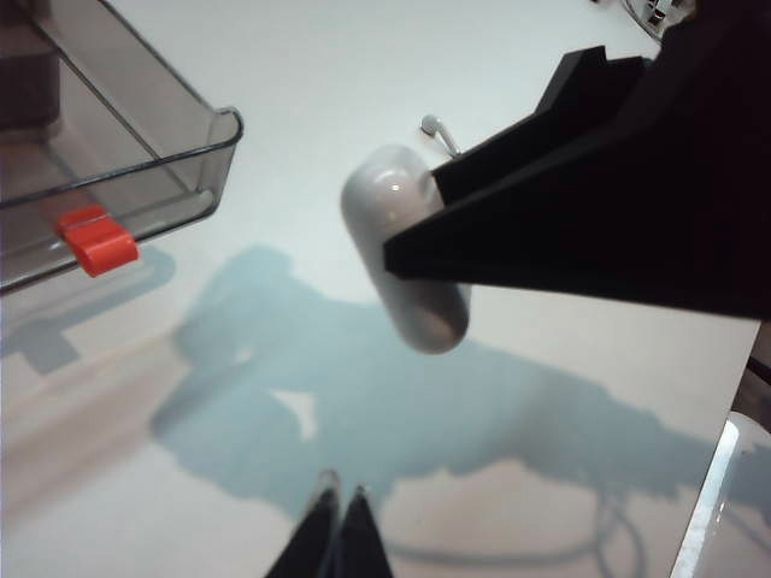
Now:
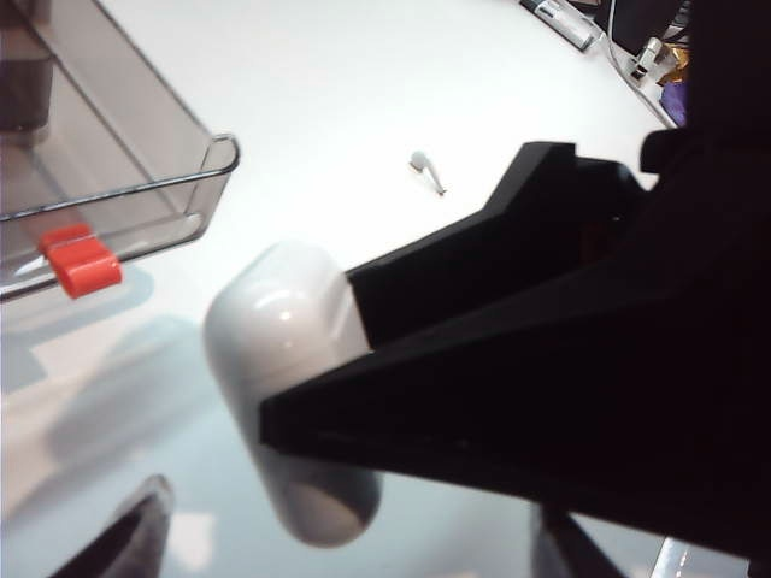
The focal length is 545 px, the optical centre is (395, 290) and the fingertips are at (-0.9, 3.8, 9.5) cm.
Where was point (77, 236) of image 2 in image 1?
[92, 217]
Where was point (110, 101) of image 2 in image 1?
[115, 88]
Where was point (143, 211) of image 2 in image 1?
[155, 190]
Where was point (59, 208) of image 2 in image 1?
[71, 189]
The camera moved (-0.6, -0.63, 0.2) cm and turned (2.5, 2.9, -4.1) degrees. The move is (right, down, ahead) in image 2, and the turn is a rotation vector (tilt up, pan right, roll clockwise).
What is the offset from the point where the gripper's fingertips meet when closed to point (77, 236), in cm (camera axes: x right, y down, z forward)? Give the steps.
In image 1: (92, 217)
Lens distortion: small
Without the rotation = (92, 217) rotated by (-2.5, -2.9, 4.1) degrees = (62, 216)
Parallax in y = 216 - 236 = -20 px
Pixels from centre = 216 - 290 = -74 px
Depth = (focal length * move down - pixels from centre * move ahead) / parallax = (545 * (-0.63) - (-74) * 0.2) / (-20) = (-343.35 - (-14.8)) / (-20) = -328.55 / (-20) = 16.4 cm
Right of the camera = (x - centre x) * depth / focal length = (77 - 395) * 16.4 / 545 = -9.6 cm
Down from the camera = (y - centre y) * depth / focal length = (236 - 290) * 16.4 / 545 = -1.6 cm
Offset = (right, down, depth) - fingertips = (-9.6, -1.6, 16.4) - (-0.9, 3.8, 9.5) = (-8.7, -5.4, 6.9) cm
Between the fingers? no
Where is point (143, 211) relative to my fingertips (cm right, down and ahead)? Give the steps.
In image 1: (155, 190)
Lens distortion: small
Without the rotation = (155, 190) rotated by (-2.5, -2.9, 4.1) degrees = (130, 194)
Parallax in y = 194 - 211 = -17 px
Pixels from centre = 194 - 290 = -96 px
Depth = (focal length * move down - pixels from centre * move ahead) / parallax = (545 * (-0.63) - (-96) * 0.2) / (-17) = (-343.35 - (-19.2)) / (-17) = -324.15 / (-17) = 19.1 cm
Right of the camera = (x - centre x) * depth / focal length = (143 - 395) * 19.1 / 545 = -8.8 cm
Down from the camera = (y - centre y) * depth / focal length = (211 - 290) * 19.1 / 545 = -2.8 cm
Offset = (right, down, depth) - fingertips = (-8.8, -2.8, 19.1) - (-0.9, 3.8, 9.5) = (-7.9, -6.6, 9.6) cm
Between the fingers? no
